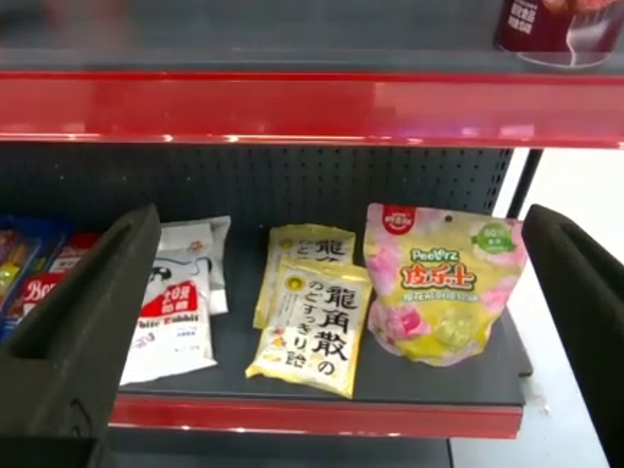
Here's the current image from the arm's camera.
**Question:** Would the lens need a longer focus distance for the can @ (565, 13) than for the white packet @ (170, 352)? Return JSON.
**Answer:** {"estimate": "no"}

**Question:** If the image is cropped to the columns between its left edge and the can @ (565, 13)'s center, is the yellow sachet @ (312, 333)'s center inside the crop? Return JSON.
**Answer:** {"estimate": "yes"}

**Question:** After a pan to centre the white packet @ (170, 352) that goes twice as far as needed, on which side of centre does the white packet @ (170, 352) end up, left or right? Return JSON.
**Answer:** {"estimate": "right"}

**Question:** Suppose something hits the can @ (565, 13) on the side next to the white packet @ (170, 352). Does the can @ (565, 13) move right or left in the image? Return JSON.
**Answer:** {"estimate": "right"}

